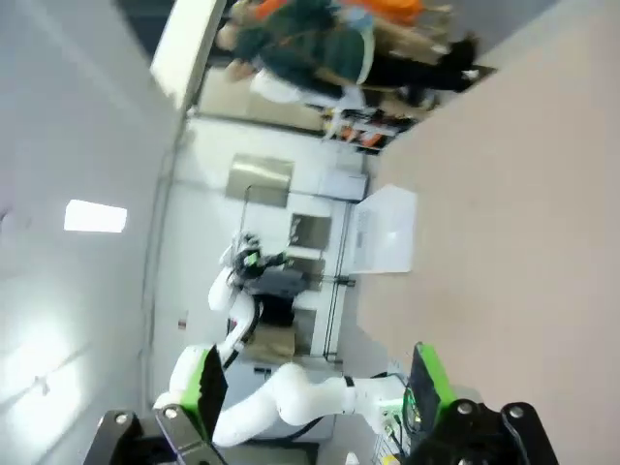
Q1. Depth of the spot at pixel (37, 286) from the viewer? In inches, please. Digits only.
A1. 65.7

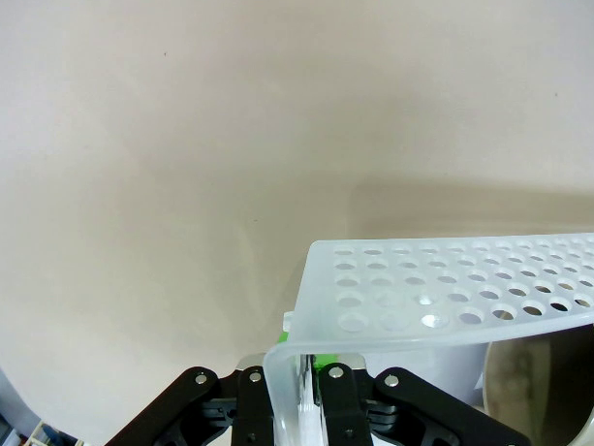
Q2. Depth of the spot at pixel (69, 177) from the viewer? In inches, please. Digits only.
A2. 6.8

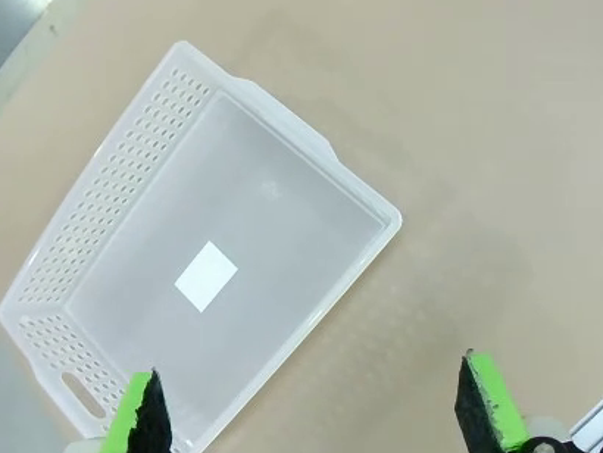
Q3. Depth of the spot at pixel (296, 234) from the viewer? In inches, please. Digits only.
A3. 16.5

